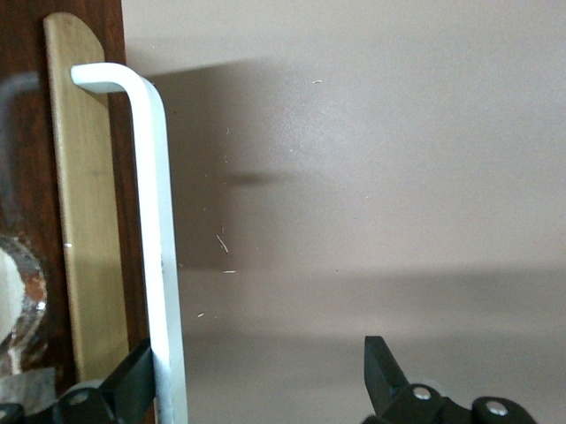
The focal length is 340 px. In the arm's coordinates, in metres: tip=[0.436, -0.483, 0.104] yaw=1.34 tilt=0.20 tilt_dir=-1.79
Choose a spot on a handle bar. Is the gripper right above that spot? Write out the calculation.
Handle bar: at (160, 248)
Where the gripper would land: (301, 280)
Offset right in the picture ~ -0.031 m
Offset up in the picture ~ 0.052 m
Picture right, in the arm's axes = (cos(yaw), sin(yaw)) = (cos(1.34), sin(1.34)) = (0.229, 0.973)
Picture up, in the arm's axes = (-sin(yaw), cos(yaw)) = (-0.973, 0.229)
Move = offset right * picture right + offset up * picture up = -0.031 * (0.229, 0.973) + 0.052 * (-0.973, 0.229) = (-0.058, -0.018) m
New position = tip + move = (0.436, -0.483) + (-0.058, -0.018) = (0.378, -0.501) m
Distance to move = sqrt((-0.058)**2 + (-0.018)**2) = 0.061 m
Lined up (within 0.02 m)? 0.061 >= 0.02, so no
